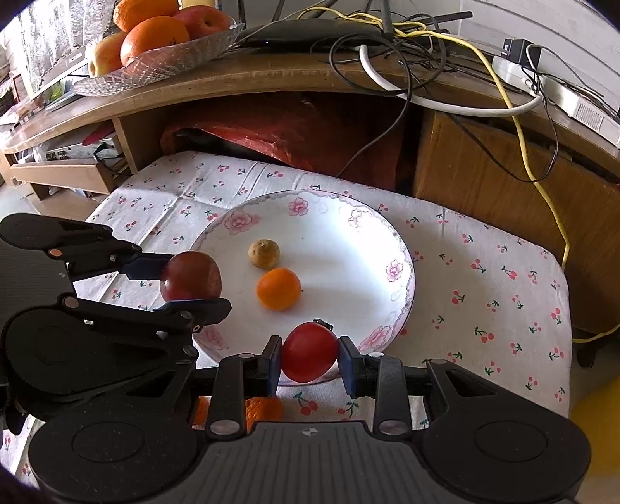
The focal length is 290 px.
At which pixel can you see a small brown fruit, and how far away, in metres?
(263, 254), 0.233 metres

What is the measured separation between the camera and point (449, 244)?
0.838 feet

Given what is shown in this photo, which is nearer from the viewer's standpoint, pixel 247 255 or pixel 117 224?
pixel 247 255

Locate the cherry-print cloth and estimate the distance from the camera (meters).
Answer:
(484, 294), 0.224 meters

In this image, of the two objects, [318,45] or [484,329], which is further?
[318,45]

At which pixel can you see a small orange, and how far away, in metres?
[278, 288], 0.209 metres

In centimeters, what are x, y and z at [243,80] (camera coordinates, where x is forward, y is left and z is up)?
(22.3, 6.4, 18.3)

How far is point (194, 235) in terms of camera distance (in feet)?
0.932

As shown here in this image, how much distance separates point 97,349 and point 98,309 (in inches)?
0.96

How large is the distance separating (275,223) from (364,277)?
100 mm

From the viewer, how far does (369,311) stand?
214mm

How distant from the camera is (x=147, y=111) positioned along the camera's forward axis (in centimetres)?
32.8

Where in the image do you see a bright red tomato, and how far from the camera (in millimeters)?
(309, 352), 137 millimeters

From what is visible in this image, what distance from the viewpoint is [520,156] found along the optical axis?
201 millimetres

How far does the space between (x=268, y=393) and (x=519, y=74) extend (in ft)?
1.397

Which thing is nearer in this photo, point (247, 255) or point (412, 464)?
point (412, 464)

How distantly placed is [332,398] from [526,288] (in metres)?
0.208

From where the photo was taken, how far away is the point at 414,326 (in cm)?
21.4

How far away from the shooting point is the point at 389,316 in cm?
19.6

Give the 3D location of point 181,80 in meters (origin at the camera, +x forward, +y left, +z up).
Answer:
(0.234, 0.139, 0.207)

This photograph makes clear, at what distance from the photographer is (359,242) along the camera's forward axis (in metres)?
0.253

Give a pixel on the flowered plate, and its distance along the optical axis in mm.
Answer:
(402, 268), 214 mm
